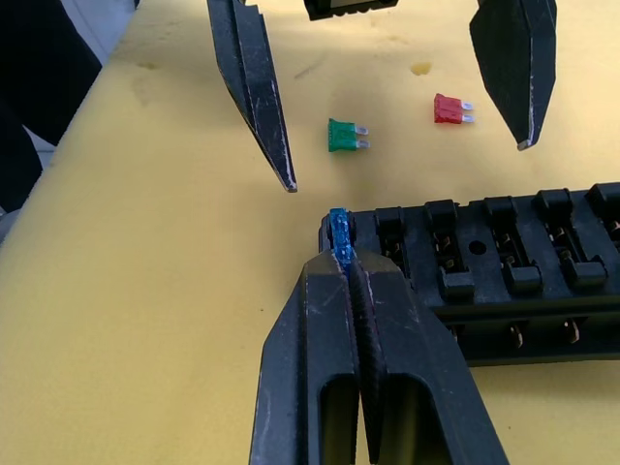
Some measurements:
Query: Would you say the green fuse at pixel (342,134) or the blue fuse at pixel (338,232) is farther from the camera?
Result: green fuse
